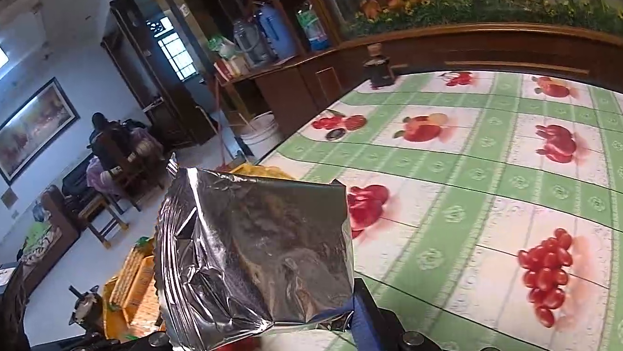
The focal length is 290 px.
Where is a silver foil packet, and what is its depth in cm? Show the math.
Location: (258, 257)
Edge pixels: (253, 176), (255, 335)
Apparent size = sqrt((255 - 253)**2 + (335 - 176)**2) = 159 px
Real size ~ 5.6 cm
Depth = focal length * real size / apparent size = 290 * 5.6 / 159 = 10.2 cm
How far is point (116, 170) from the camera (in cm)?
278.9
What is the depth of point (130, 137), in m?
3.020
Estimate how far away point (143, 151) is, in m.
3.007
